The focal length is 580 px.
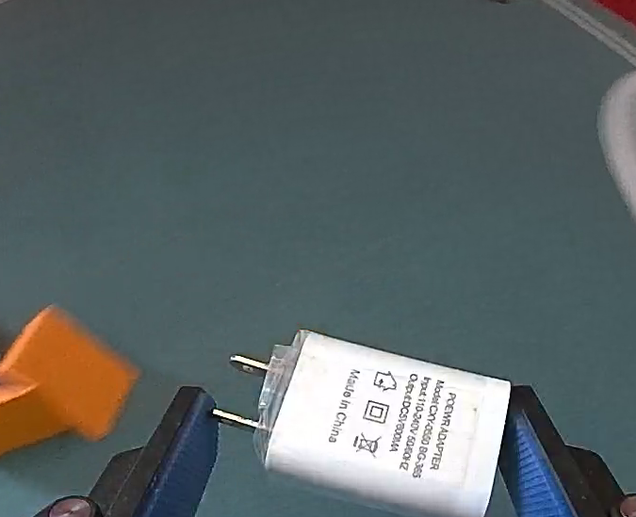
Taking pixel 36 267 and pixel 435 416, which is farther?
pixel 36 267

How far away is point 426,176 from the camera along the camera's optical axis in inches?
10.83

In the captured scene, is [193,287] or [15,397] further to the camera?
[193,287]

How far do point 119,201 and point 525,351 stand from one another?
19.7 centimetres

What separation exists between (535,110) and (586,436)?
0.660 feet

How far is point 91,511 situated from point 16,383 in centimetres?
11.7

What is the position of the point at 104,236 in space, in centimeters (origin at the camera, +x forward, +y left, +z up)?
(25.7, 9.9, 1.0)

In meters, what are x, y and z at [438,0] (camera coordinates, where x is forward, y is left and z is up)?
(0.417, -0.092, 0.202)

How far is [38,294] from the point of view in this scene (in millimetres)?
235

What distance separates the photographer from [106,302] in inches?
9.09

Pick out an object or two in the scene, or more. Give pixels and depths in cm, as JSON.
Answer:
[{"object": "teal table", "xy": [264, 150], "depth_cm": 29.5}, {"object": "white charger", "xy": [385, 428], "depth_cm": 10.1}]

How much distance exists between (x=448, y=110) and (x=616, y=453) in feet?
0.68

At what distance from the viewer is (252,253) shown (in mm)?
247

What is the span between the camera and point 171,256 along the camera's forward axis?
24.8cm

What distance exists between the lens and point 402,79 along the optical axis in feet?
1.10

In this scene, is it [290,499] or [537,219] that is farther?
[537,219]

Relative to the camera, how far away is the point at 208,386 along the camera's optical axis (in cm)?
20.4

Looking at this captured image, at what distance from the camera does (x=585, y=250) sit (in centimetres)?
23.9
